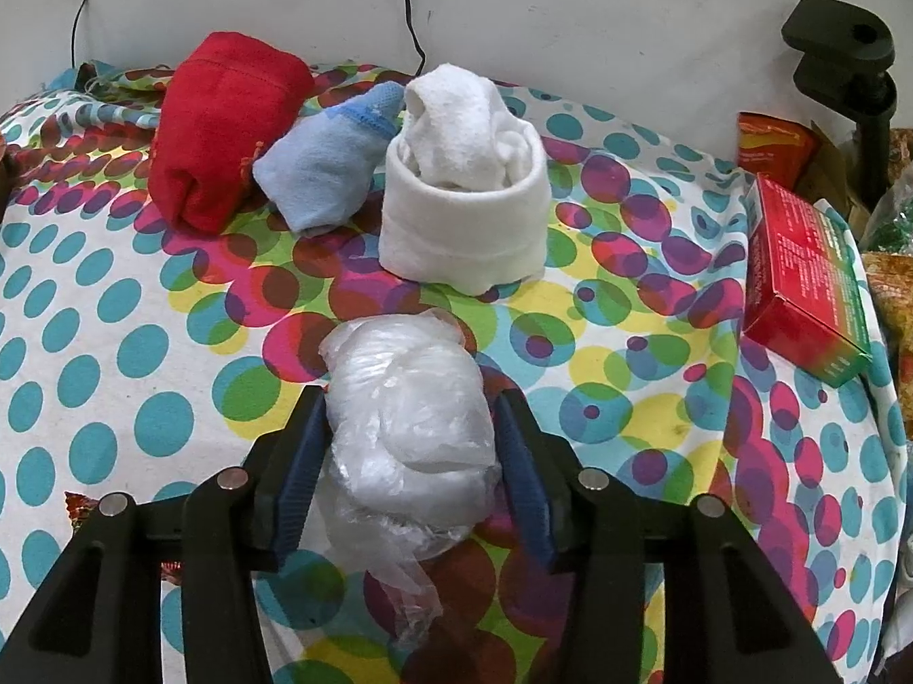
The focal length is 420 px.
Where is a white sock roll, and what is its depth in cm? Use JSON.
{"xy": [467, 199], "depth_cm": 11.6}
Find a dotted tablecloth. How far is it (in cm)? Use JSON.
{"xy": [73, 341], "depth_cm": 13.6}
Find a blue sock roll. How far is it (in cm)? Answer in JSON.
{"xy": [324, 165], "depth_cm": 14.5}
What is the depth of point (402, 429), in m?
0.087
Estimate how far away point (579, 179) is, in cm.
19.3
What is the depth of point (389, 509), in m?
0.083
